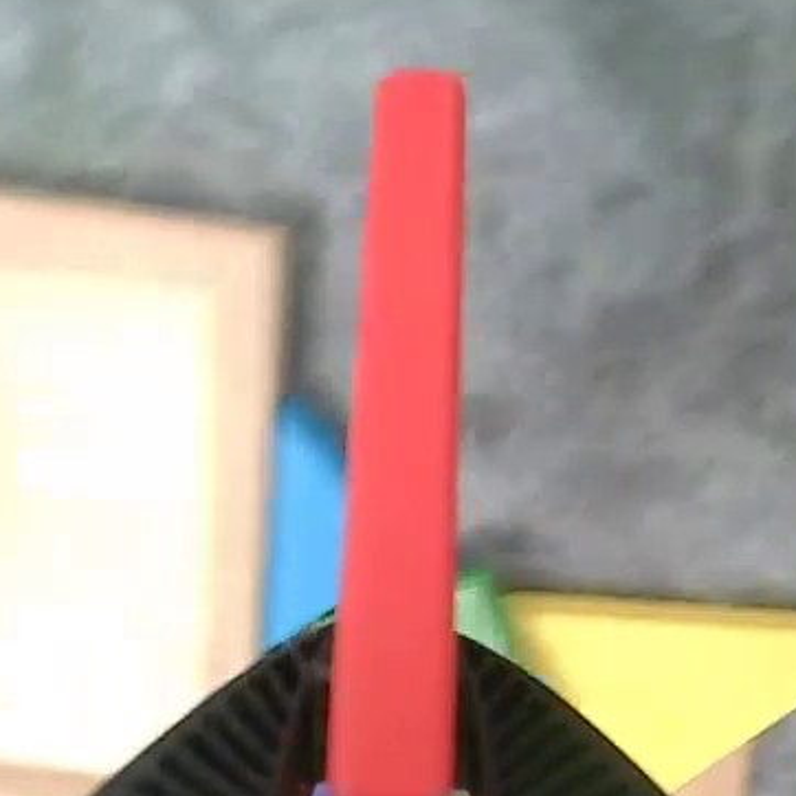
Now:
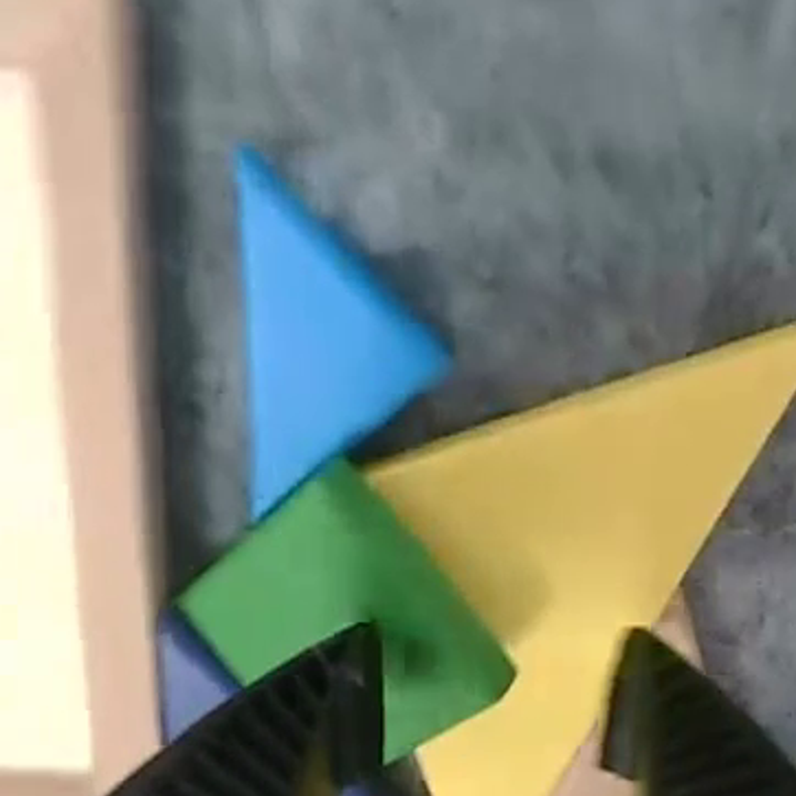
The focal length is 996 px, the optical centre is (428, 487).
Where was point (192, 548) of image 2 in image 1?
hidden
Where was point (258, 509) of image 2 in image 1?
moved
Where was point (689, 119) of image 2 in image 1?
out of view
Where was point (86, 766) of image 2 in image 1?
hidden
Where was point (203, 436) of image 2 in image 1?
hidden
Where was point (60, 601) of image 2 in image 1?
hidden
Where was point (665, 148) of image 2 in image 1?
out of view
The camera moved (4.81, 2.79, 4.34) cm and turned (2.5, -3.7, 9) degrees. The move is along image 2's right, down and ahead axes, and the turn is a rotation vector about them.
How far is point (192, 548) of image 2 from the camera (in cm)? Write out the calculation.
Same point in image 1: hidden, so can't triangulate
Depth by eye ≈ 14.3 cm
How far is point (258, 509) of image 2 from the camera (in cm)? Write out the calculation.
Same point in image 1: it moved, so can't triangulate
Depth by eye ≈ 13.3 cm
